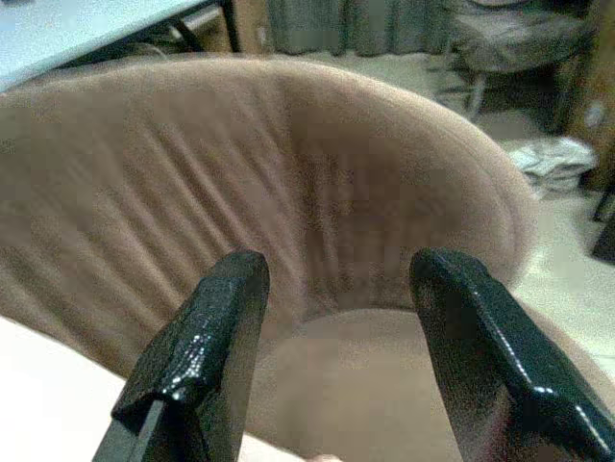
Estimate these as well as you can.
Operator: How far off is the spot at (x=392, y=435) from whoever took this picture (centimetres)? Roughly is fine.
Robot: 43
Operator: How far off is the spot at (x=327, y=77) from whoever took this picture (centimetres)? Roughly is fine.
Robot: 50
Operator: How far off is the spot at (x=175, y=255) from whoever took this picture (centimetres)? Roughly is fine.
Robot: 43
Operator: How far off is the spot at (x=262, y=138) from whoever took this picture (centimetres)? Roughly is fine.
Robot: 47
